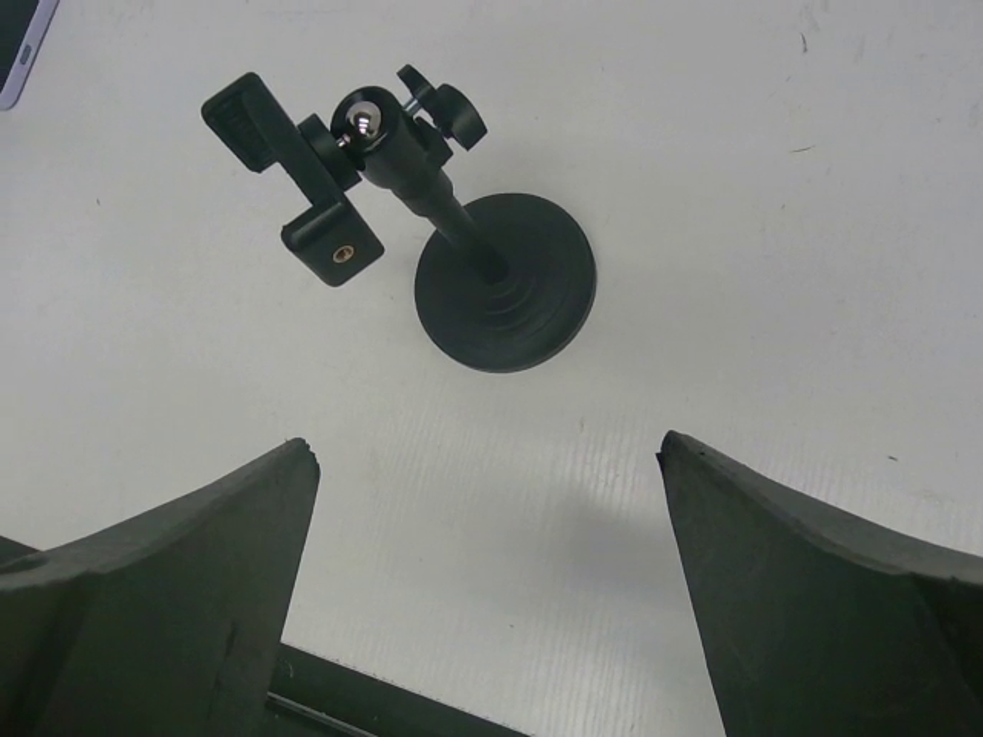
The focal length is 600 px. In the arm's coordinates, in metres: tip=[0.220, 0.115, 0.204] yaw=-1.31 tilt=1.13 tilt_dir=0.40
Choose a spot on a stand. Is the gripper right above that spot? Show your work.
Stand: pixel (507, 286)
Spot straight below the gripper: (591, 485)
Offset right in the picture ~ -0.042 m
Offset up in the picture ~ 0.114 m
Picture right, in the arm's axes = (cos(yaw), sin(yaw)) = (cos(-1.31), sin(-1.31)) = (0.258, -0.966)
Picture up, in the arm's axes = (-sin(yaw), cos(yaw)) = (0.966, 0.258)
Move = offset right * picture right + offset up * picture up = -0.042 * (0.258, -0.966) + 0.114 * (0.966, 0.258) = (0.099, 0.070) m
Goal = tip + move = (0.220, 0.115) + (0.099, 0.070) = (0.319, 0.185) m
Distance to move = sqrt(0.099**2 + 0.070**2) = 0.121 m
Lined up (within 0.02 m)? 0.121 >= 0.02, so no
